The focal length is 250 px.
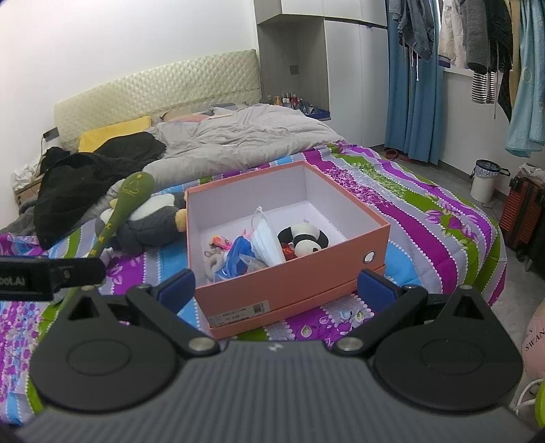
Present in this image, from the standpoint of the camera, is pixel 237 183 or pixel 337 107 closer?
pixel 237 183

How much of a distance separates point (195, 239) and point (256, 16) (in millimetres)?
2116

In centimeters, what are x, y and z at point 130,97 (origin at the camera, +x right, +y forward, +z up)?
(-117.8, 165.3, 92.0)

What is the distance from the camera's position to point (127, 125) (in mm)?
1657

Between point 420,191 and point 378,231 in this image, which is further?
point 420,191

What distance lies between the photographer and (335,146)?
994 millimetres

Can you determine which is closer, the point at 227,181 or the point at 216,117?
the point at 227,181

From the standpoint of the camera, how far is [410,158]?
2.23 metres

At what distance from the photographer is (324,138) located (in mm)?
1081

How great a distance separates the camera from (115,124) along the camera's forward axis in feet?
5.39

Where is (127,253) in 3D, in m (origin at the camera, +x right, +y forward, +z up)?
(-0.366, 0.541, -0.105)

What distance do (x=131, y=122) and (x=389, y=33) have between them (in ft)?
7.91

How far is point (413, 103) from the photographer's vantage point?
6.271 ft

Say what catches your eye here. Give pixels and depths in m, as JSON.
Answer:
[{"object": "white face mask", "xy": [267, 239], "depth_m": 0.454}, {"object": "panda plush", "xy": [303, 239], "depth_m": 0.464}, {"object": "pink box", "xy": [293, 276], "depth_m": 0.344}]

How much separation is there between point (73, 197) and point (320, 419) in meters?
0.91

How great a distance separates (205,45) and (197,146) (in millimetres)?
1382

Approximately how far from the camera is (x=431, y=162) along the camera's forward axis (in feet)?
6.72

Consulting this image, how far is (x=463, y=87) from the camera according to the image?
1514 millimetres
